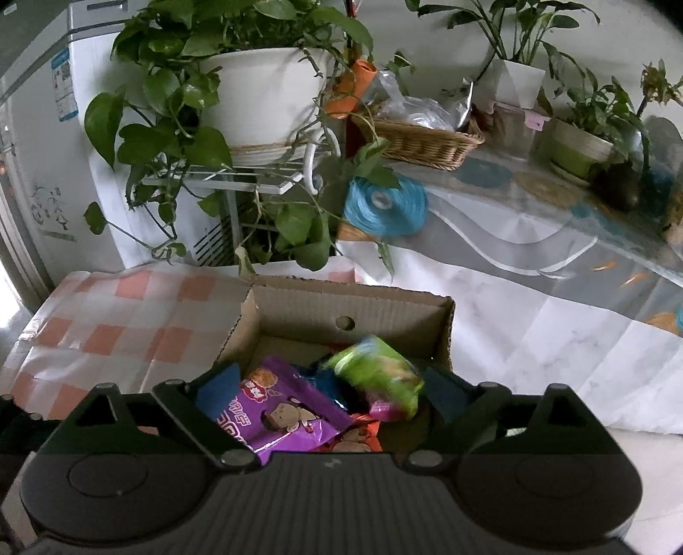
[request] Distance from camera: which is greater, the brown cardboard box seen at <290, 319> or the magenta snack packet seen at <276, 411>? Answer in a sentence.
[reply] It's the brown cardboard box.
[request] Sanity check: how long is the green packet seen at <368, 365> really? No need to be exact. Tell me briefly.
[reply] Somewhere around 7 cm.
